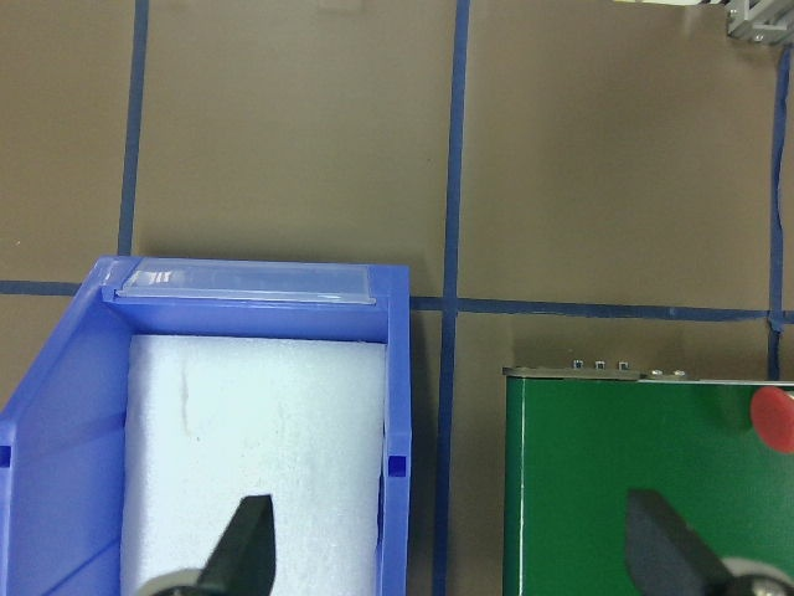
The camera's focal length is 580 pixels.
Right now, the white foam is 25.8cm from the gripper tips.
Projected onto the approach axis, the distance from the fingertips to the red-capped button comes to 19.3cm.
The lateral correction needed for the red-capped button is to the right.
